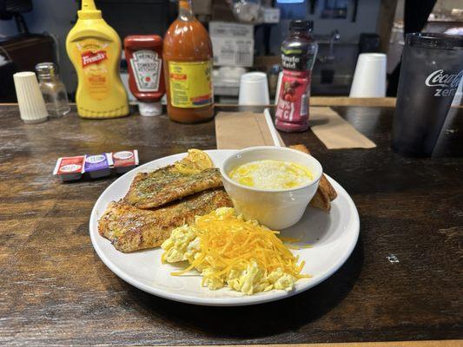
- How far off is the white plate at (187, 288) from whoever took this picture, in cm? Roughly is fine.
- It's 45 cm away.
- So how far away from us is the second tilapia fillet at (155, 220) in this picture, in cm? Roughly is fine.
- The depth is 51 cm.
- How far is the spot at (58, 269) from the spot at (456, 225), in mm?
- Just about 426 mm.
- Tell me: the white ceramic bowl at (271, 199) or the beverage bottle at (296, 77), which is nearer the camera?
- Looks like the white ceramic bowl.
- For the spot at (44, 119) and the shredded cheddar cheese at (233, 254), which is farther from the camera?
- The spot at (44, 119) is more distant.
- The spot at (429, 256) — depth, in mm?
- Estimated at 505 mm.
